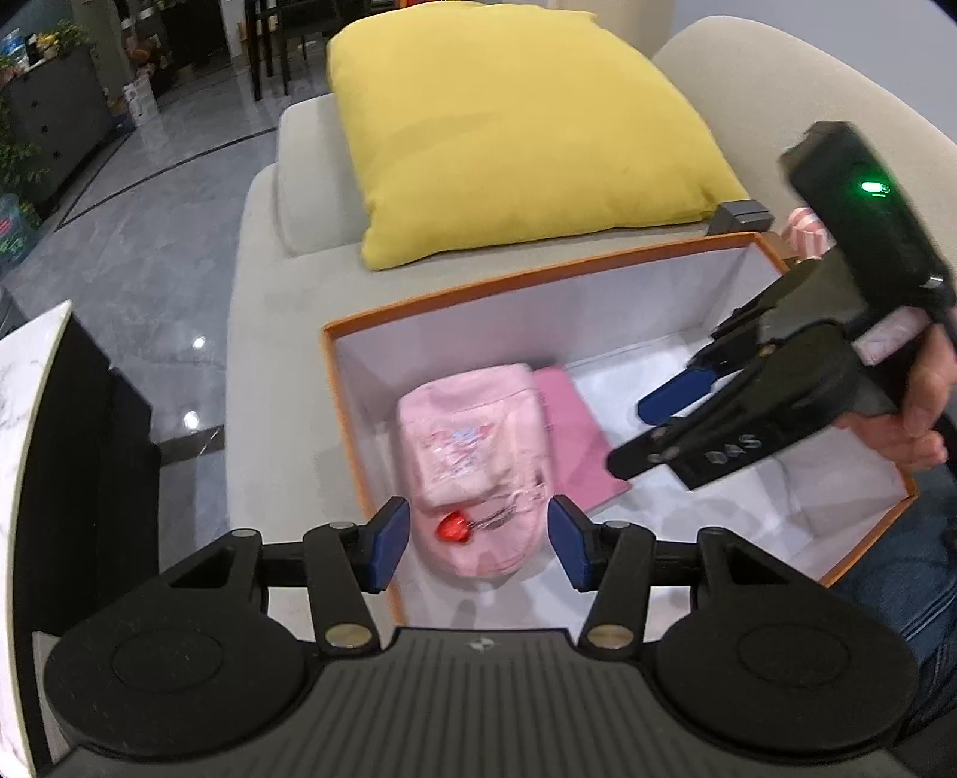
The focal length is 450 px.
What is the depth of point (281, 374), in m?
0.359
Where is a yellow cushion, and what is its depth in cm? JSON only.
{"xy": [521, 125], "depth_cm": 34.6}
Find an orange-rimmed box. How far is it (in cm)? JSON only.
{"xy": [605, 281], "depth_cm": 24.6}
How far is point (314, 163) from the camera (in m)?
0.452
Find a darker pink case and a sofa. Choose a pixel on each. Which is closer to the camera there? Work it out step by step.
Darker pink case: at (575, 437), depth ≈ 27.4 cm
Sofa: at (264, 287), depth ≈ 42.1 cm
Depths: 27.4 < 42.1
Closer to the camera: darker pink case
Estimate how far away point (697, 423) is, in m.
0.134
